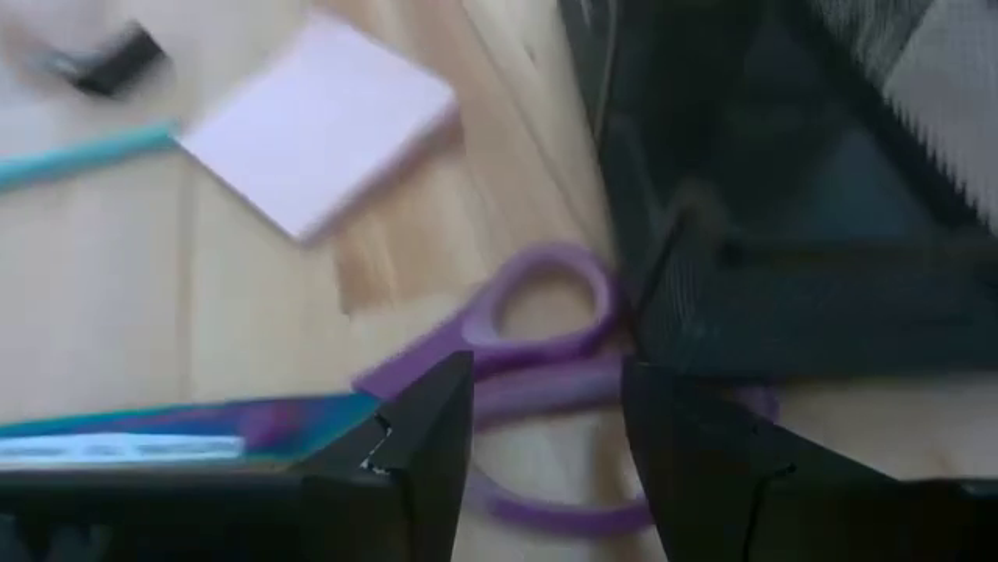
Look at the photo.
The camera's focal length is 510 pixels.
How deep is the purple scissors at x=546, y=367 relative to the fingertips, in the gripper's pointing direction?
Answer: 0.017 m.
